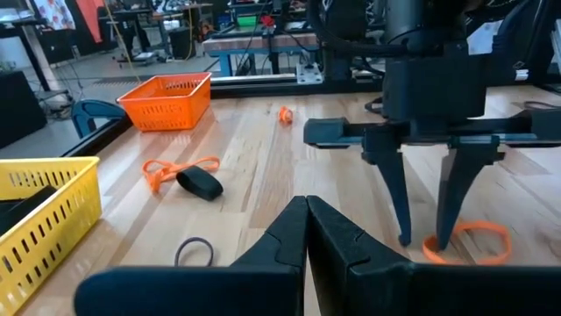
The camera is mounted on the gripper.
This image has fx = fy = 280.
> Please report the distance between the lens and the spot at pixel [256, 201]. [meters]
0.278
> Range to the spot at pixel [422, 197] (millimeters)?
267
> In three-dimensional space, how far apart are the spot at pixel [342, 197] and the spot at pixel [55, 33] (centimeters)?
571.4
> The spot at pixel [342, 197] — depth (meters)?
0.275
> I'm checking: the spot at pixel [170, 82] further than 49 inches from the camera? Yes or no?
No.
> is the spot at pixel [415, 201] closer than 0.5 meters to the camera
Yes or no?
Yes.
